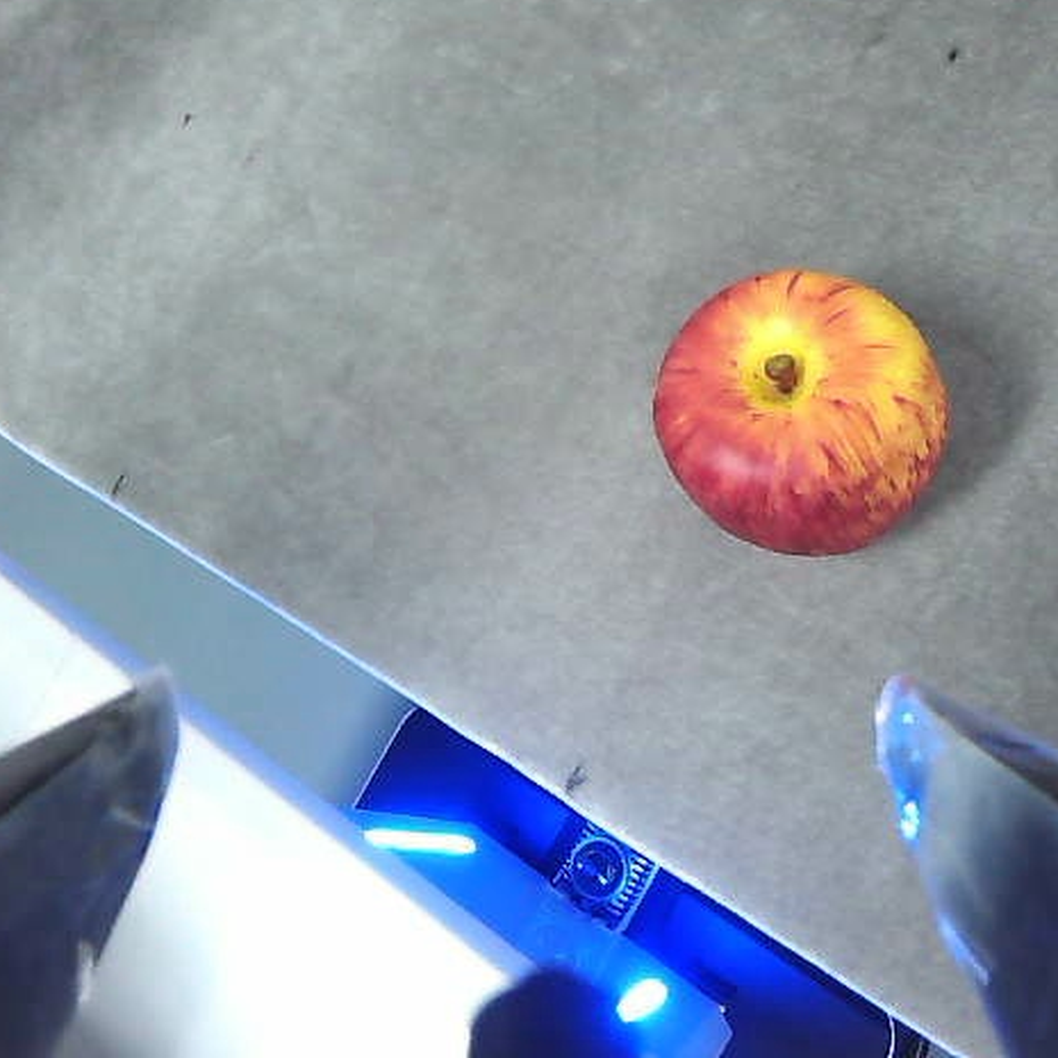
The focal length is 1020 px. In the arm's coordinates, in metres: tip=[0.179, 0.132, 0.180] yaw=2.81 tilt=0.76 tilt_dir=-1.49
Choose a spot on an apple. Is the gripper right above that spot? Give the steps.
Apple: at (799, 387)
Where the gripper would land: (747, 782)
Error right in the picture ≈ 0.027 m
Error up in the picture ≈ 0.090 m
Picture right, in the arm's axes = (cos(yaw), sin(yaw)) = (cos(2.81), sin(2.81)) = (-0.946, 0.326)
Picture up, in the arm's axes = (-sin(yaw), cos(yaw)) = (-0.326, -0.946)
Move = error right * picture right + error up * picture up = 0.027 * (-0.946, 0.326) + 0.090 * (-0.326, -0.946) = (-0.055, -0.076) m
New position = tip + move = (0.179, 0.132) + (-0.055, -0.076) = (0.124, 0.056) m
Distance to move = sqrt((-0.055)^2 + (-0.076)^2) = 0.094 m
Lined up (within 0.02 m)? 0.094 >= 0.02, so no
